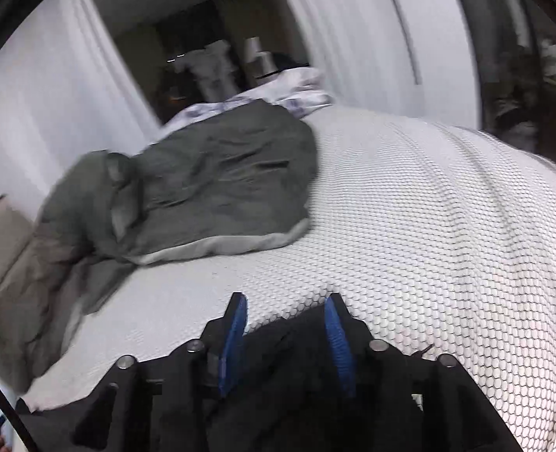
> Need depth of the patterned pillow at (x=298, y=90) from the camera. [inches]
44.6 in
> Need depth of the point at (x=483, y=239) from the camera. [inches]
8.5 in
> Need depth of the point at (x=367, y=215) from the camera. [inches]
14.0 in
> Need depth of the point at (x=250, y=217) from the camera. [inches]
16.9 in
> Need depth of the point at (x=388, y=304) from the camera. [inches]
9.4 in
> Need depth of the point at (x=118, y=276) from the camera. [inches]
20.7 in
